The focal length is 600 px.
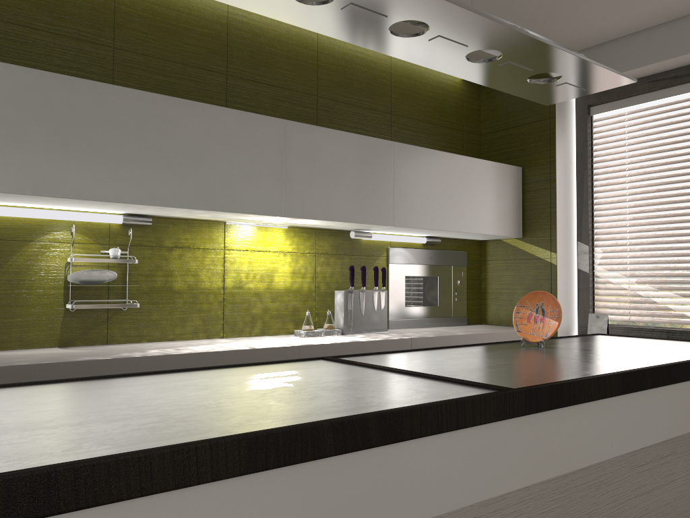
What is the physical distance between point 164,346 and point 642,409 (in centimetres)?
174

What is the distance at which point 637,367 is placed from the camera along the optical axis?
1558 mm

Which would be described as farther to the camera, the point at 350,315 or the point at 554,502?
the point at 350,315

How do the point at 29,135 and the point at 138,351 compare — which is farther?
the point at 138,351

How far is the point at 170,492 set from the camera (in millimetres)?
755

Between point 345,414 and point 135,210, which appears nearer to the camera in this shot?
point 345,414

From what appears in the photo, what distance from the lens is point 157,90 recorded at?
2622 millimetres

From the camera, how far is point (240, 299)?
9.31ft

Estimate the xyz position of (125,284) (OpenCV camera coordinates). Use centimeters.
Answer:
(-92, 11, 251)

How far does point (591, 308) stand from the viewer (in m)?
3.47

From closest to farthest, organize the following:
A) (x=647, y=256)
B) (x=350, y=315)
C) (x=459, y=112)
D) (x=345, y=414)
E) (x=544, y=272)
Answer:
(x=345, y=414), (x=350, y=315), (x=647, y=256), (x=544, y=272), (x=459, y=112)

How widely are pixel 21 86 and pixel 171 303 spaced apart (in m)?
1.05

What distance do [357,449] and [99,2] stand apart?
2310 mm

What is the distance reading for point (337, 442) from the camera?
2.99 feet

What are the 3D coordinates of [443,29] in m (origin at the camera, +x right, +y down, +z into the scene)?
(0.25, -0.58, 1.51)

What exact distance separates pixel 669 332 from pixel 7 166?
3101 millimetres

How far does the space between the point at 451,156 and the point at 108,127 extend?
182cm

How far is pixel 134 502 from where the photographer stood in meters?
0.73

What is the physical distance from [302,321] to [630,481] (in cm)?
167

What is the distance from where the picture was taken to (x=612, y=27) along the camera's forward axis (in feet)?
10.1

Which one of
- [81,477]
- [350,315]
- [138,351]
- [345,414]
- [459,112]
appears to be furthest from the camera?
[459,112]

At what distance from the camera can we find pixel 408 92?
3.56m

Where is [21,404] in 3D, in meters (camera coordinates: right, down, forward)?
(-0.56, 0.25, 1.04)
